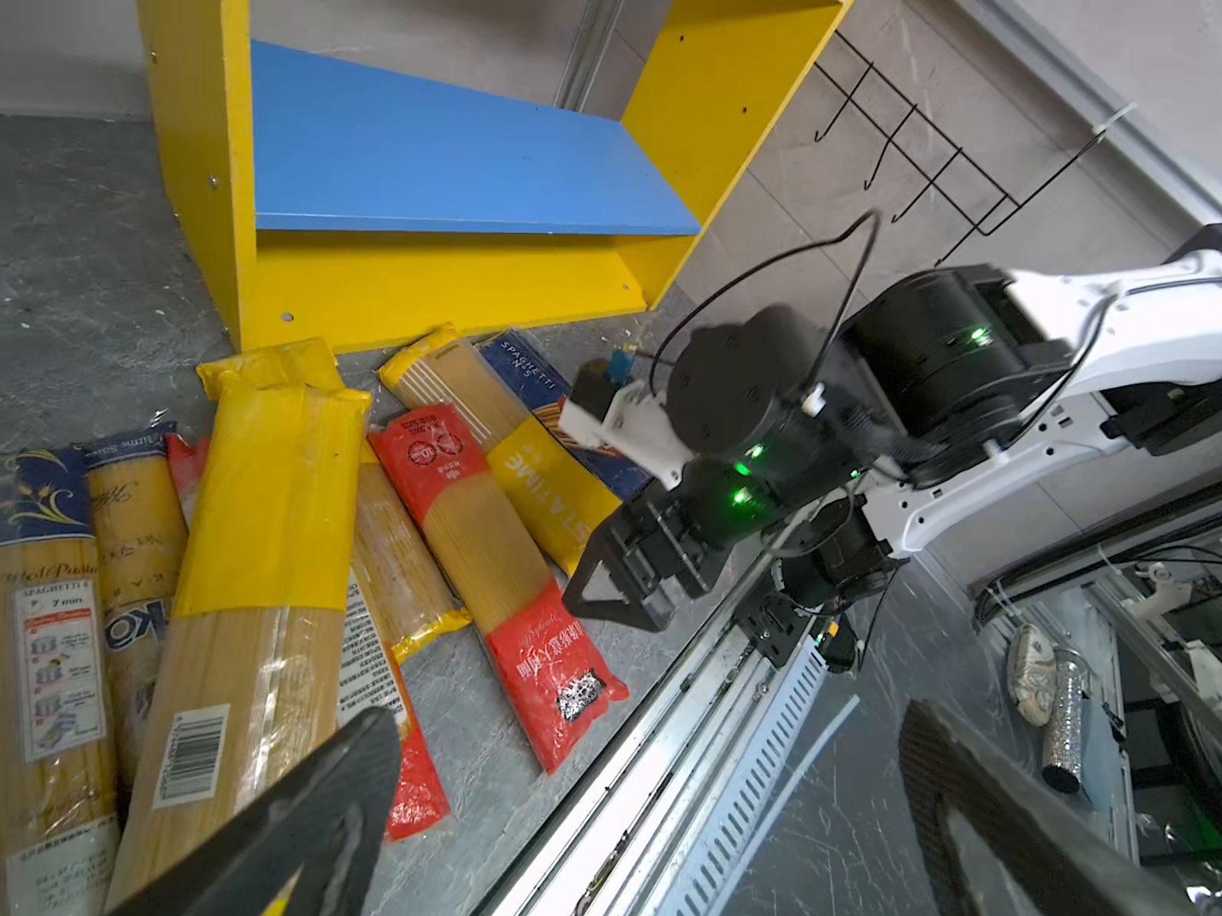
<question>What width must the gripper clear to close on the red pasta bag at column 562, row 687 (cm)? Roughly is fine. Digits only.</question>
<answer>7</answer>
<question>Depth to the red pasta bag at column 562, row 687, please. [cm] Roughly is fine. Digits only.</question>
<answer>38</answer>
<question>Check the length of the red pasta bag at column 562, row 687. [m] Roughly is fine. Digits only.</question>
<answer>0.28</answer>
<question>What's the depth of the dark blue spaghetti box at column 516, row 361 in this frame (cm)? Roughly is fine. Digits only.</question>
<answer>53</answer>
